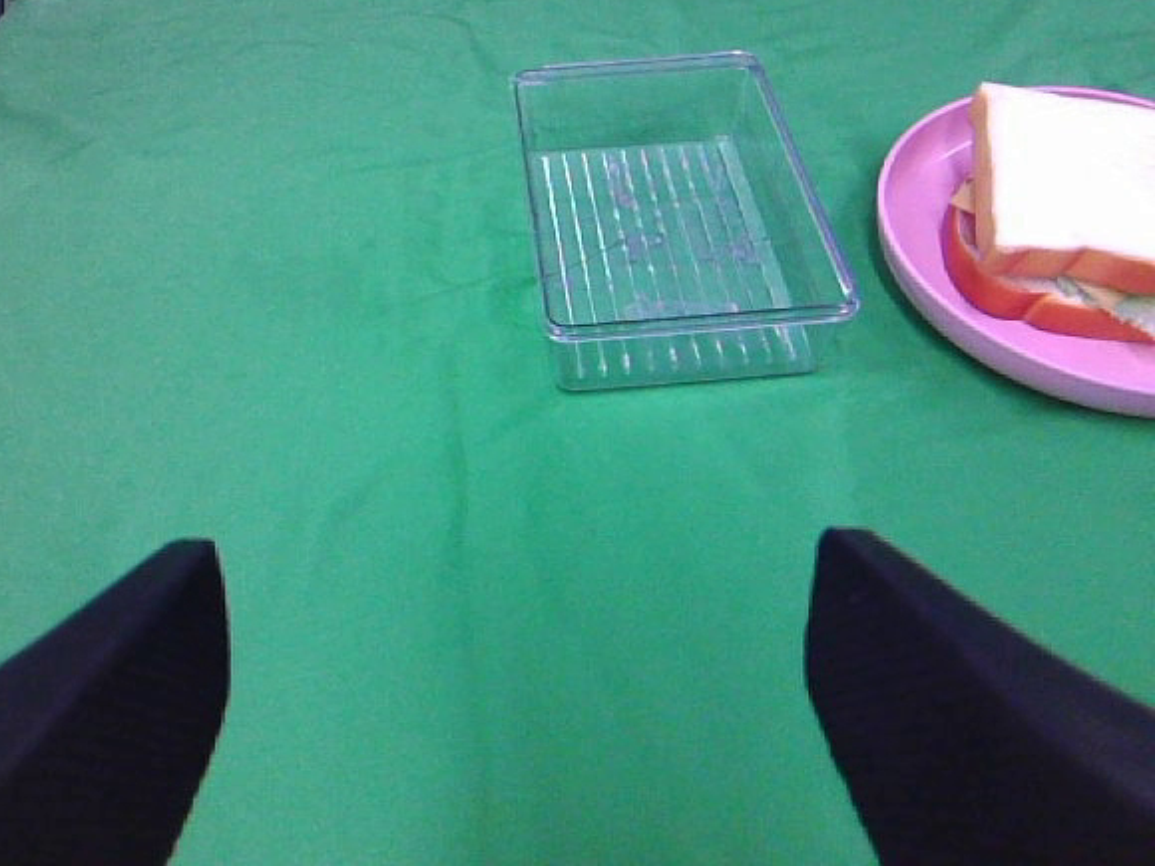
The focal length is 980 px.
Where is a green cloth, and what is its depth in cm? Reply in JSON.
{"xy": [210, 289], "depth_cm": 49.6}
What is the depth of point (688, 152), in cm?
55.6
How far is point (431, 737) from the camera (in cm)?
35.1
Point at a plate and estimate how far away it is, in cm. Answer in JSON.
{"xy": [1108, 377], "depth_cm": 43.6}
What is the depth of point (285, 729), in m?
0.35
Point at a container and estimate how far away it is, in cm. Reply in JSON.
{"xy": [692, 263], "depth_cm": 49.8}
